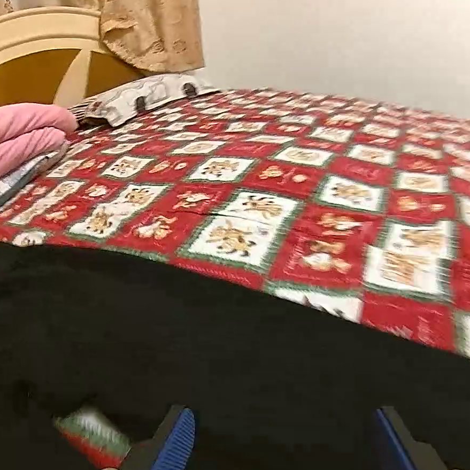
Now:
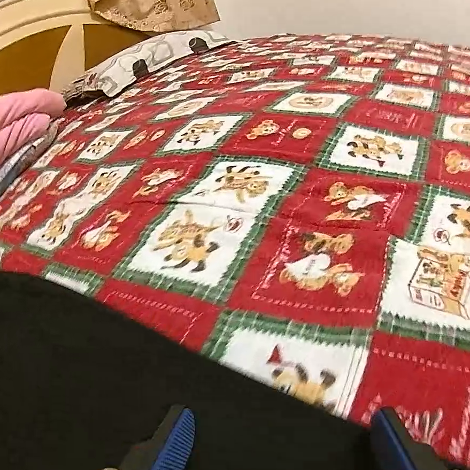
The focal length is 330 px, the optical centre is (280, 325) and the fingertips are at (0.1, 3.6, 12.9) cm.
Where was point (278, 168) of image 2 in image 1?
[286, 200]
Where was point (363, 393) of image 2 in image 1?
[361, 319]
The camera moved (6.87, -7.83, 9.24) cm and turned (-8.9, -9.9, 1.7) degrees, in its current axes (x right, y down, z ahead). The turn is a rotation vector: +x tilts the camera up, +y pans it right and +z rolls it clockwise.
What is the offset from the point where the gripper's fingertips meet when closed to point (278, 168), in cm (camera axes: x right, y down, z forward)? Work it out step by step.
In image 1: (286, 200)
Lens distortion: noticeable, but triangulation still works here
With the camera's turn undone = (286, 200) rotated by (8.9, 9.9, -1.7) degrees = (342, 133)
Shift in x = 342 − 278 = 64 px
Pixels from centre = 342 − 280 = 62 px
Depth = (focal length × move right − pixels from centre × move ahead) / shift = (330 × 6.87 − 62 × 9.24) / 64 = (2267.1 − 572.88) / 64 = 1694.22 / 64 = 26.5 cm
Right of the camera ≈ -0.2 cm
Down from the camera ≈ -13.6 cm
From the fingertips = (right, down, depth) − fingertips = (-0.2, -13.6, 26.5) − (0.1, 3.6, 12.9) = (-0.3, -17.2, 13.6) cm
Between the fingers? no
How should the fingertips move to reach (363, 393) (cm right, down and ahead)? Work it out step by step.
In image 1: (361, 319)
Lens distortion: small
With the camera's turn undone = (361, 319) rotated by (8.9, 9.9, -1.7) degrees = (426, 262)
Shift in y = 262 − 393 = -131 px
Pixels from centre = 262 − 325 = -63 px
Depth = (focal length × move down − pixels from centre × move ahead) / shift = (330 × (-7.83) − (-63) × 9.24) / (-131) = (-2583.9 − (-582.12)) / (-131) = -2001.78 / (-131) = 15.3 cm
Right of the camera ≈ 4.0 cm
Down from the camera ≈ 3.3 cm
From the fingertips = (right, down, depth) − fingertips = (4.0, 3.3, 15.3) − (0.1, 3.6, 12.9) = (3.9, -0.3, 2.4) cm
Between the fingers? no
